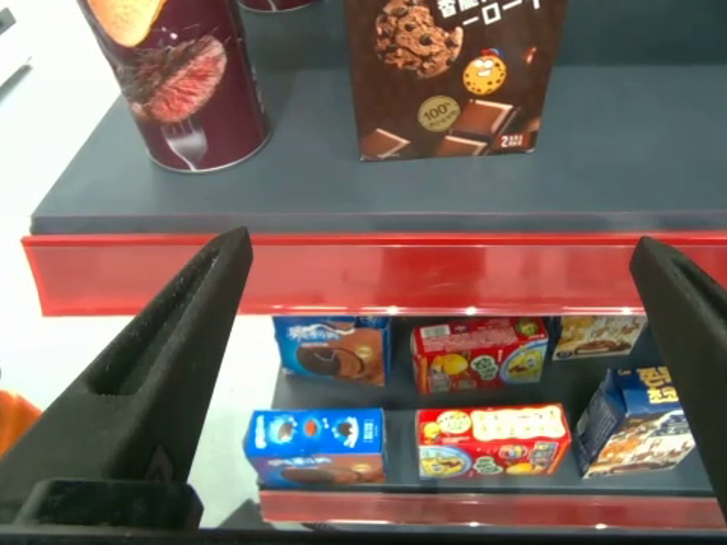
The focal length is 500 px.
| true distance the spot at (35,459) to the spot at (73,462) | 0.5 cm |
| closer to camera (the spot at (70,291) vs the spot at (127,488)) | the spot at (127,488) |
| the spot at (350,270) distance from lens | 22.4 cm |
